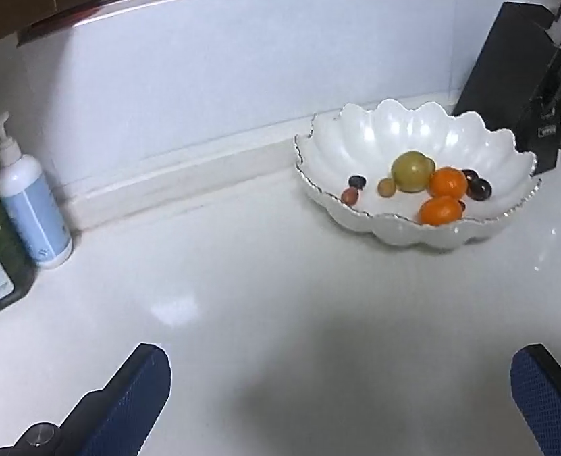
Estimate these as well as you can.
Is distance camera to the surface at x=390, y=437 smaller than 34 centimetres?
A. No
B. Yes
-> B
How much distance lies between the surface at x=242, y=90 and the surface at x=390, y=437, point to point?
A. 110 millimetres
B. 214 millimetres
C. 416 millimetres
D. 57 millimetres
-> C
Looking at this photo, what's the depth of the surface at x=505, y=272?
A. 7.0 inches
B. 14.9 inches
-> B
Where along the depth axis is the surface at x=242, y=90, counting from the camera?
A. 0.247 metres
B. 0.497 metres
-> B
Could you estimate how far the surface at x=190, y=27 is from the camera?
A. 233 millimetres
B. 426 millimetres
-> B
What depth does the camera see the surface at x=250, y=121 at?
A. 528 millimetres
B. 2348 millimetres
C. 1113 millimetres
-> A
